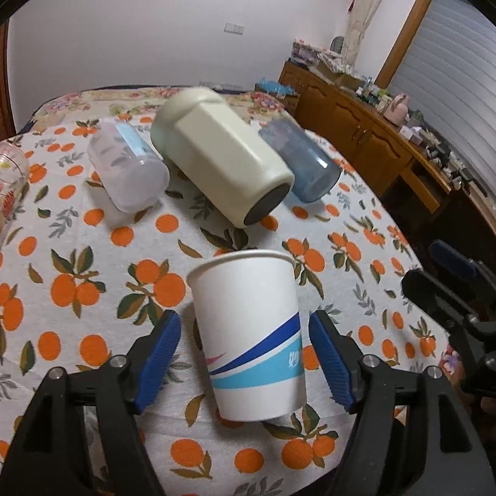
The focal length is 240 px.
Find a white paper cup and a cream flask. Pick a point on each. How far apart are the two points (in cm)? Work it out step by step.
White paper cup: at (252, 332), depth ≈ 10.1 cm
Cream flask: at (226, 157), depth ≈ 17.3 cm
Difference in the image plane ≈ 11.3 cm
Depth difference = 17.3 - 10.1 = 7.2 cm
Total distance = √(difference in the image plane² + depth difference²) = √(11.3² + 7.2²) = 13.4 cm
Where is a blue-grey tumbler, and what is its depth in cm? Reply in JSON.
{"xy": [301, 160], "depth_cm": 24.1}
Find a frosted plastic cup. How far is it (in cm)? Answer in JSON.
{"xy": [126, 168], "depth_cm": 15.7}
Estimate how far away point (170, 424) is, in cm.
11.3
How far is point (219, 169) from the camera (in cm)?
17.4
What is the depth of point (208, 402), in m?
0.13
